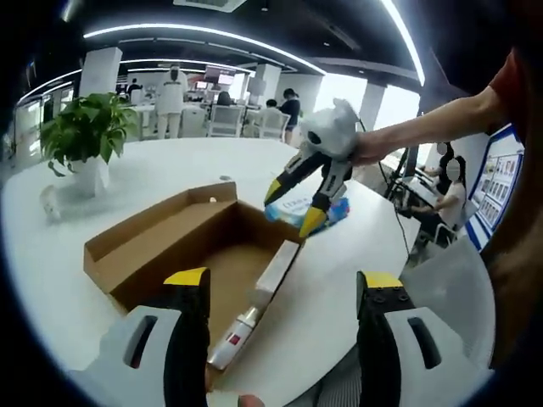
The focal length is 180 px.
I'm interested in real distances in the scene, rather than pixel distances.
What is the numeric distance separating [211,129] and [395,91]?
4.908 m

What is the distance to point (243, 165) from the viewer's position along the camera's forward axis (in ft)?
2.471

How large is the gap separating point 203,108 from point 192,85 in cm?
323.3

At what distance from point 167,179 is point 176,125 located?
2422mm

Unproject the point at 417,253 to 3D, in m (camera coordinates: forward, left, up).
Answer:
(1.519, -1.572, -0.644)

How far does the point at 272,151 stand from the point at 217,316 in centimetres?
96.4

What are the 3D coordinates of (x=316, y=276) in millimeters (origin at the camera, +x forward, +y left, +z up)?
(335, -76, -164)

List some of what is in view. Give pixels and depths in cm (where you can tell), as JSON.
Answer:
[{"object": "blue soft pack", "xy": [293, 206], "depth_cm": 42.5}, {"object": "tube", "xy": [231, 342], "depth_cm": 16.5}, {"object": "potted plant", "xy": [81, 131]}, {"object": "brown shoe box", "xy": [157, 242], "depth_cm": 22.9}]

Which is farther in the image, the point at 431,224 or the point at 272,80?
the point at 272,80

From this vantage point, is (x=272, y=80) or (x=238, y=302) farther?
(x=272, y=80)

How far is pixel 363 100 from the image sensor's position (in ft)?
14.490

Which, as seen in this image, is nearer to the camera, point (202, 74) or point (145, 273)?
point (145, 273)

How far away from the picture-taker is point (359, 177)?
242.4cm

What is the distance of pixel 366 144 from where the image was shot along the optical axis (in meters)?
0.261

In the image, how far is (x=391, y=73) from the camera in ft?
10.520

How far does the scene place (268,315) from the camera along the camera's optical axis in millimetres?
242

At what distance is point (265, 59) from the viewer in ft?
16.191

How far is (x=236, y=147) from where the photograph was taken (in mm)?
965
